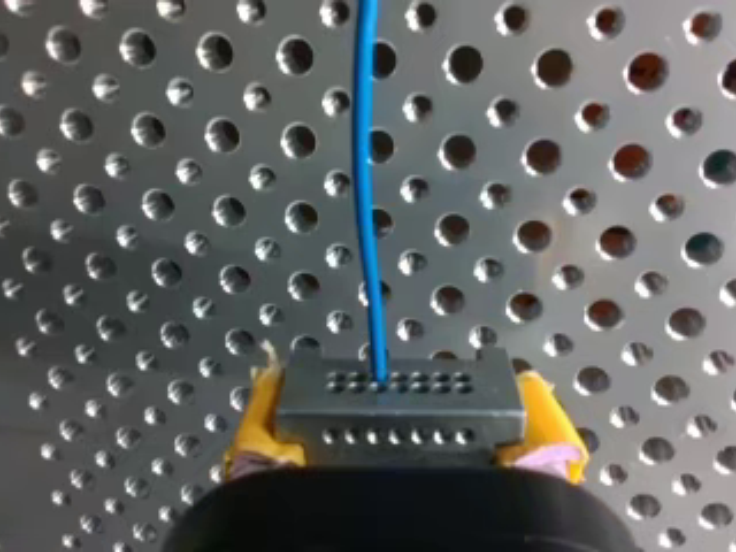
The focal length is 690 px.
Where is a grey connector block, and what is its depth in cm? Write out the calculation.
Position in the image: (431, 419)
Edges: (279, 411), (522, 405)
Size in pixels = √((522 − 279)² + (411 − 405)²) = 243 px
True size ≈ 4.0 cm
Distance from the camera = focal length × true size ÷ size in pixels = 690 × 4.0 ÷ 243 = 11.4 cm
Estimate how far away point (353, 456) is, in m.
0.117
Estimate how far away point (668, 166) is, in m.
0.162
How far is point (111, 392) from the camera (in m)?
0.219
